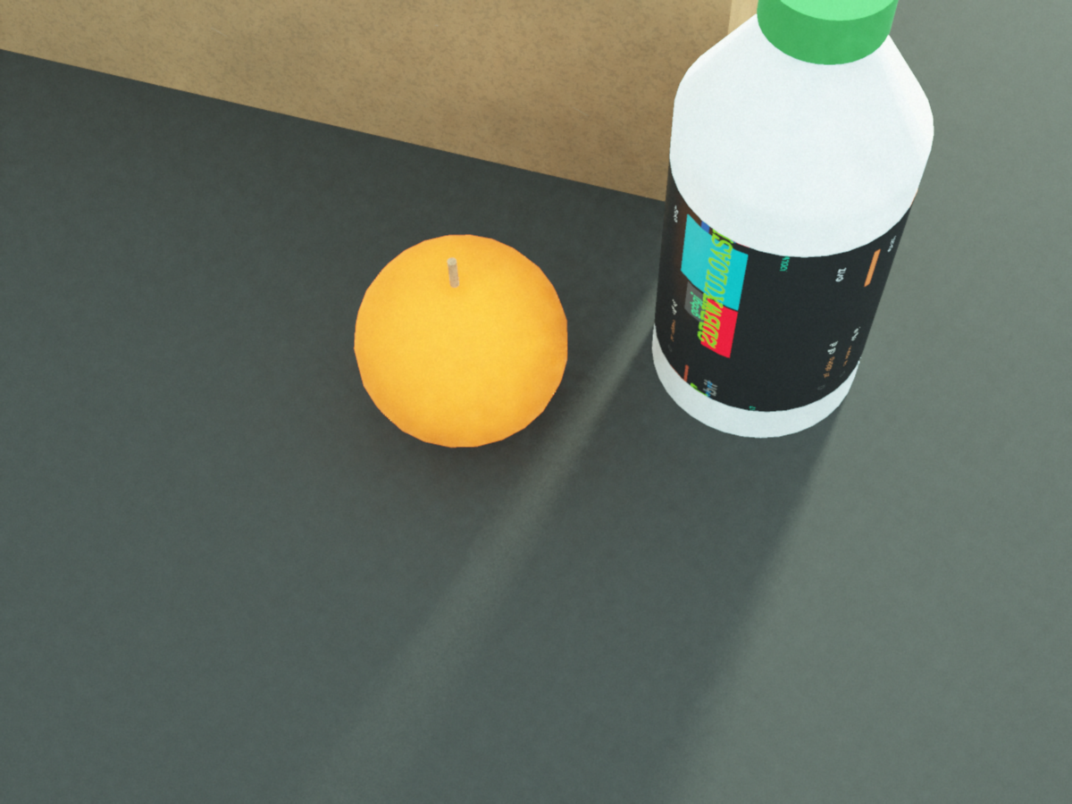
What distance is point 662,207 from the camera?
1.484 ft

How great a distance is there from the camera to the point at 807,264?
1.093ft

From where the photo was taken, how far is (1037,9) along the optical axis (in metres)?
0.496

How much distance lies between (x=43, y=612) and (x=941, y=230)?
11.82 inches

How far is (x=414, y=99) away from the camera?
0.449 meters

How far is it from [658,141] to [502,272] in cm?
8.8

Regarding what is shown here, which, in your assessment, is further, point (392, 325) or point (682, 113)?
point (392, 325)

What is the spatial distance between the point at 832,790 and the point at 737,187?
157 mm

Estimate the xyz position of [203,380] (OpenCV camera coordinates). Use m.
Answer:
(-0.103, -0.007, 0.421)

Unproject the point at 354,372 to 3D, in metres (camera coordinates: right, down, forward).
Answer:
(-0.056, -0.009, 0.422)

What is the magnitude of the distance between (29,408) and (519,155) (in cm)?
17.6

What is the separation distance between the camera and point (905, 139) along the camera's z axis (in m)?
0.318

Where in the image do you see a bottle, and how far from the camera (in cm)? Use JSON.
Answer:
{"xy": [784, 212], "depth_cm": 31.8}

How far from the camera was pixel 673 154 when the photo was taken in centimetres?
34.1

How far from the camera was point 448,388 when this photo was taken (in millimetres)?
366

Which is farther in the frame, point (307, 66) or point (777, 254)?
point (307, 66)

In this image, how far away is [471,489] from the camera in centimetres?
40.0
